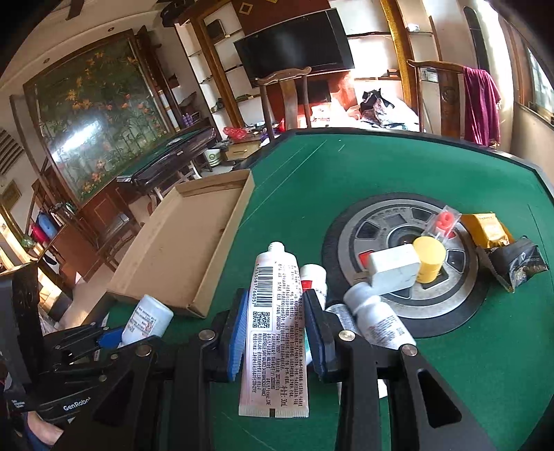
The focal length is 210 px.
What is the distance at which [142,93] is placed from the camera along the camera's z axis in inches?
82.83

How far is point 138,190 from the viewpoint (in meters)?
1.376

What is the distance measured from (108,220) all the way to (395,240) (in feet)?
9.973

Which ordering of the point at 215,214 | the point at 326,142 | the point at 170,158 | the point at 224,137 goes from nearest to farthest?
the point at 215,214 < the point at 326,142 < the point at 170,158 < the point at 224,137

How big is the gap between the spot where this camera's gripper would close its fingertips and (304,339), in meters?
0.033

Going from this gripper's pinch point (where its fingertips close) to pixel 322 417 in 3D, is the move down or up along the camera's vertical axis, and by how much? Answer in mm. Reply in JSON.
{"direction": "down", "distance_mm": 114}

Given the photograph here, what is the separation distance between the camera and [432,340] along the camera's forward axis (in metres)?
0.141

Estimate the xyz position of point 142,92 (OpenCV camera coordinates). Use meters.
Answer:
(-1.915, -2.153, 2.100)

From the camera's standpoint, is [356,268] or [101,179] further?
[101,179]

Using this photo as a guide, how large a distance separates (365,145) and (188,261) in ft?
1.552

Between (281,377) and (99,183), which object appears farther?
(99,183)

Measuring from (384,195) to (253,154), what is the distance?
42.2cm

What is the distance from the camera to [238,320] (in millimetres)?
92

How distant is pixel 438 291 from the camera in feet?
0.561

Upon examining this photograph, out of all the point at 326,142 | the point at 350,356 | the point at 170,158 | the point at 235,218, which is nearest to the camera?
the point at 350,356

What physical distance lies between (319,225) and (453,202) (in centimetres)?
23.2

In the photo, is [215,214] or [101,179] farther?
[101,179]

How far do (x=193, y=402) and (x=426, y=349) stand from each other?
19.7cm

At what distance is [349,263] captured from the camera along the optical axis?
238 millimetres

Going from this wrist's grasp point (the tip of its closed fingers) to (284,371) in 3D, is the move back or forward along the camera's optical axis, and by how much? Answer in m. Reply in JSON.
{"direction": "back", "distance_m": 0.032}

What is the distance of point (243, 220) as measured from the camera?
0.368 meters

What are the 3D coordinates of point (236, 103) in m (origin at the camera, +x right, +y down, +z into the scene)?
(-0.501, -1.838, 2.418)

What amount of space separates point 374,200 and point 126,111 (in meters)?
3.294

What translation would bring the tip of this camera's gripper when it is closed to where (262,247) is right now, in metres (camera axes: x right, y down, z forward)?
(-0.016, -0.025, 0.173)

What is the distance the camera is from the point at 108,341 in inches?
5.48

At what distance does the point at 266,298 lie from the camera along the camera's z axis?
0.379 feet

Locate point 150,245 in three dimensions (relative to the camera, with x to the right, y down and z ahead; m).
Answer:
(-0.251, 0.011, 0.382)
